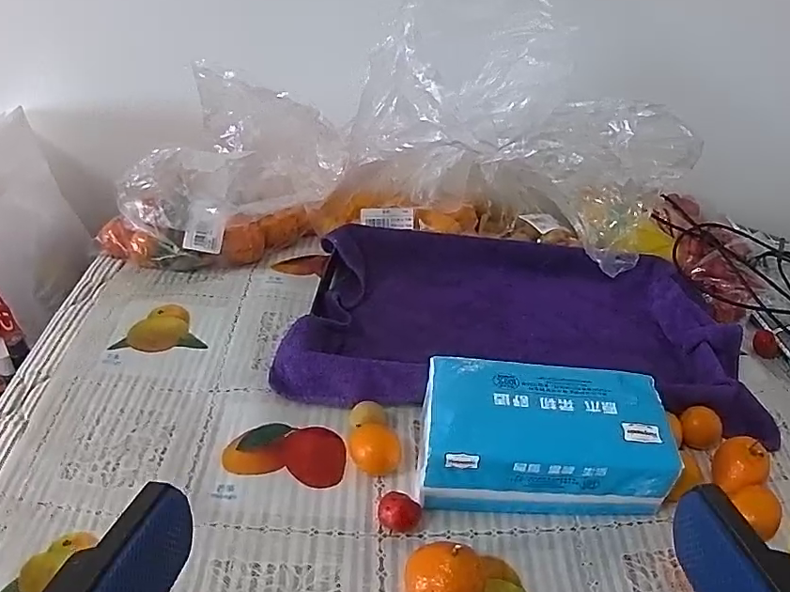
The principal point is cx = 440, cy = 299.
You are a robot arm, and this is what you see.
Prompt: What are the coordinates, in mm, of the blue tissue pack in a camera-centered frame with axes x right, y down, z forward?
Response: (60, 67, 320)

